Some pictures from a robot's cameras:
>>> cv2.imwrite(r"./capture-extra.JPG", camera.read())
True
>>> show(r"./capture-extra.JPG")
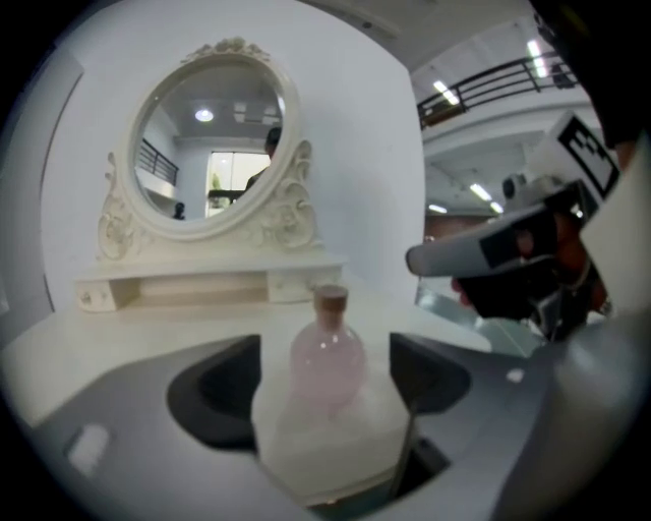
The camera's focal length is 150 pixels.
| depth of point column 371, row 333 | 219 mm |
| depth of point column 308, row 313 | 281 mm |
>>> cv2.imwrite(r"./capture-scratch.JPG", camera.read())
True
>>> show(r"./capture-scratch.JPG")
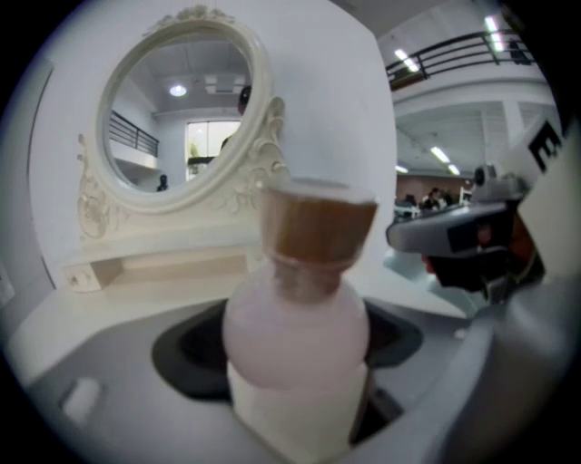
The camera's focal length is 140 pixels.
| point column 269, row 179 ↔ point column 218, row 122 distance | 4467 mm |
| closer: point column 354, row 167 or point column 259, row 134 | Point column 259, row 134 |
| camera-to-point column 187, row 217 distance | 274 mm |
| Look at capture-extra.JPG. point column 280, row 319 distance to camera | 251 mm |
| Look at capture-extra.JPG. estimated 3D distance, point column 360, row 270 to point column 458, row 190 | 4304 mm |
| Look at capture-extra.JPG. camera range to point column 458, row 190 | 2918 mm |
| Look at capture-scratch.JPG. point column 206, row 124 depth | 2872 mm |
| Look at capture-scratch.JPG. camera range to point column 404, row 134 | 2079 mm |
